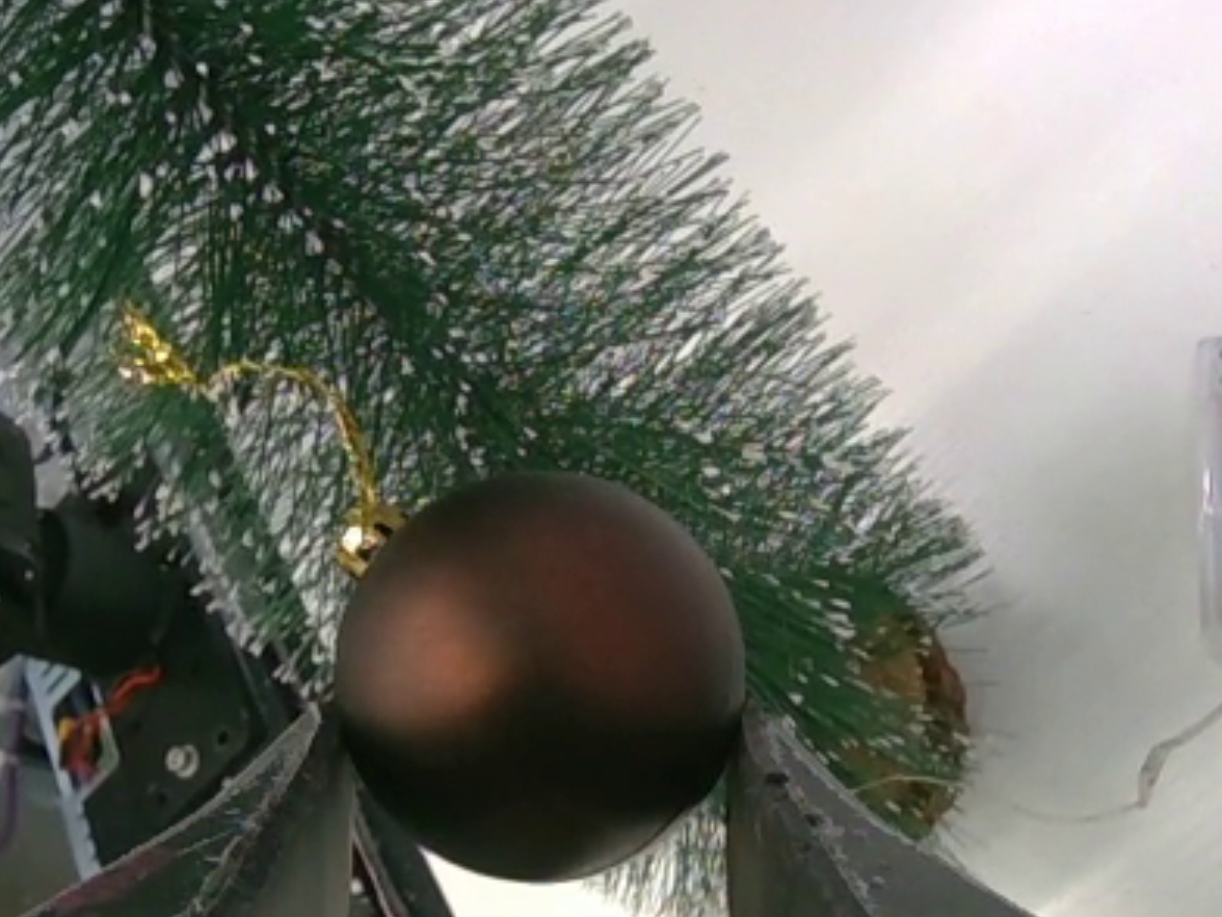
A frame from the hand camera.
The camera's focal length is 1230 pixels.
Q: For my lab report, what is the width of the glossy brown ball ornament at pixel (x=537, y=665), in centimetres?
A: About 4.5cm.
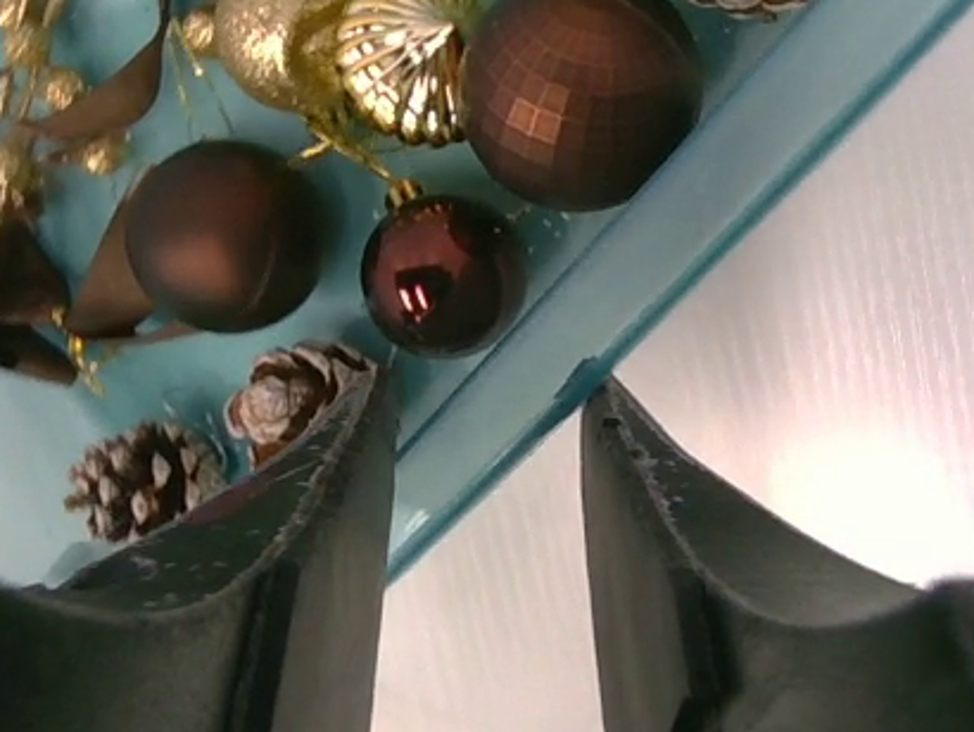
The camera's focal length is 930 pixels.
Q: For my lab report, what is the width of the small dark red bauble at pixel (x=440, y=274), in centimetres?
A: About 3.4cm.
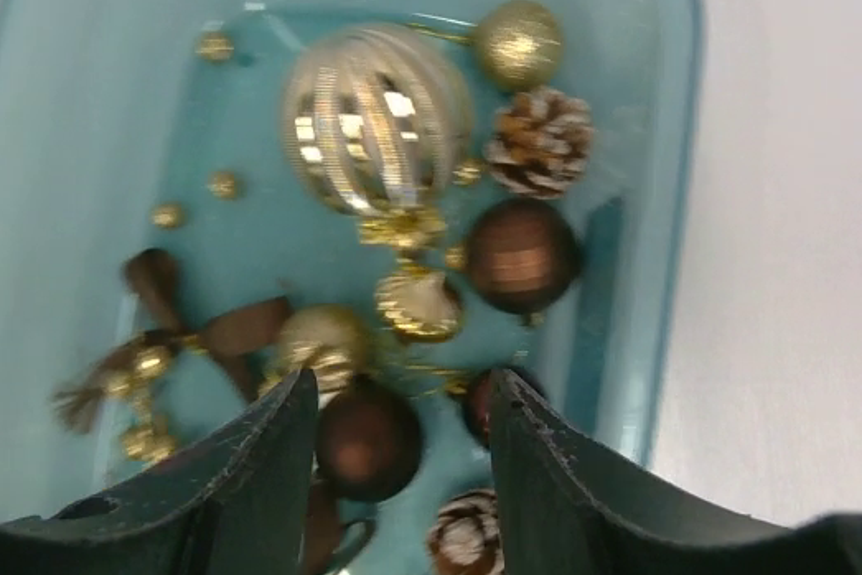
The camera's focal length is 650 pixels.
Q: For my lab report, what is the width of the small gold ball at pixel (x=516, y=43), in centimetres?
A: About 3.9cm.
